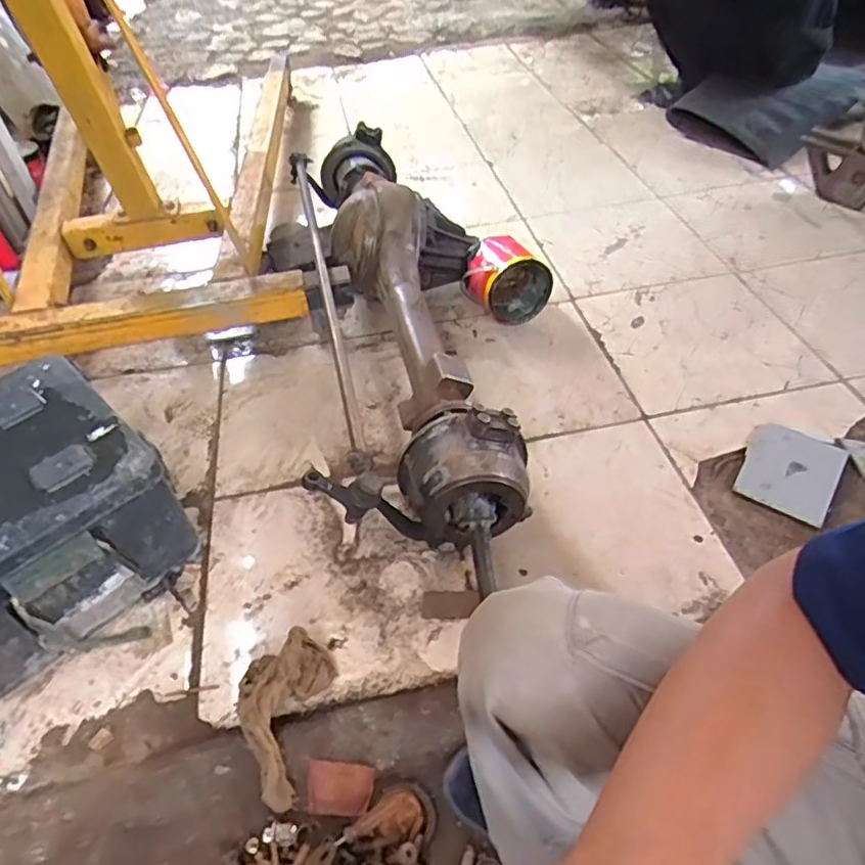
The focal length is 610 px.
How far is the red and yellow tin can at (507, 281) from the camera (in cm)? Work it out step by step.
Edge pixels: (475, 249), (544, 306)
Actual size: about 21.0 cm
Size in the image = sqrt((544 - 475)^2 + (306 - 249)^2) = 89 px
Distance from the camera = focal length * actual size / size in the image = 610 * 21.0 / 89 = 143.9 cm
